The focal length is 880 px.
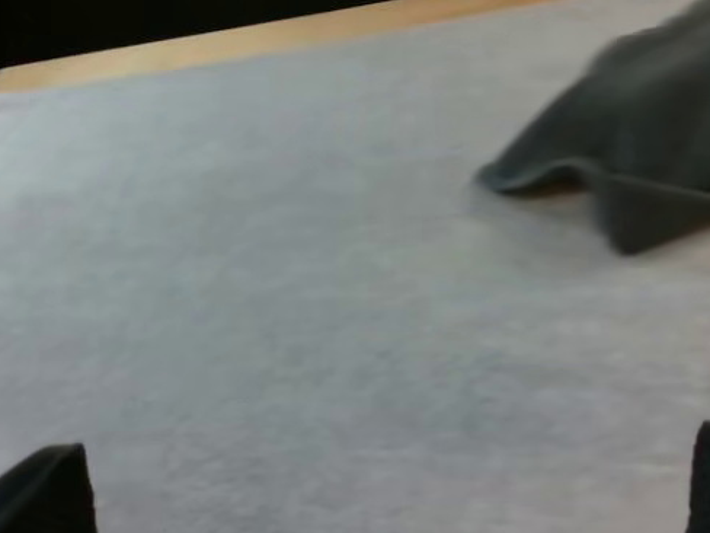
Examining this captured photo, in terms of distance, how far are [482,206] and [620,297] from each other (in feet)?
0.367

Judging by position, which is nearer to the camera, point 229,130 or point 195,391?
point 195,391

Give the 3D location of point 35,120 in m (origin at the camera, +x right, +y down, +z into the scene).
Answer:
(-0.292, -0.133, 0.818)

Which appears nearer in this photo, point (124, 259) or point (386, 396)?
point (386, 396)

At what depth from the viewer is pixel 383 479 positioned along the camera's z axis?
0.461 m

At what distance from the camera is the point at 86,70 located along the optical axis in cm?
83.4

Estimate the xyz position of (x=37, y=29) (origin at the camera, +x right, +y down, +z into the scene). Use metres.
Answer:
(-0.349, -0.259, 0.988)

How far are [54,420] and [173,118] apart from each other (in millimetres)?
276

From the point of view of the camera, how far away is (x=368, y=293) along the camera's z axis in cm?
54.2

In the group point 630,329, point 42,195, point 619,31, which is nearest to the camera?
point 630,329

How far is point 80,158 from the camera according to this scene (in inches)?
29.60

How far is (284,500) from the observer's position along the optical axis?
18.78 inches

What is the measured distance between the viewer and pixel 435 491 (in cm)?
44.6

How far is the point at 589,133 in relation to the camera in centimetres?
50.1

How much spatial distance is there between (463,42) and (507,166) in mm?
149

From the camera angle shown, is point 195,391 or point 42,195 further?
point 42,195

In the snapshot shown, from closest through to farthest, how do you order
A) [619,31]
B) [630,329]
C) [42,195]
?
[630,329], [619,31], [42,195]

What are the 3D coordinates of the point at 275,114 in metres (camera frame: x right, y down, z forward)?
(-0.061, -0.117, 0.687)

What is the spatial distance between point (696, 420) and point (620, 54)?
0.774 feet

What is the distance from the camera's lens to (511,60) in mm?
621

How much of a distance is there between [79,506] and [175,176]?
0.605 meters

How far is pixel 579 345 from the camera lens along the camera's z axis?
18.31 inches

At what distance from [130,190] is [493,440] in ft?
1.251
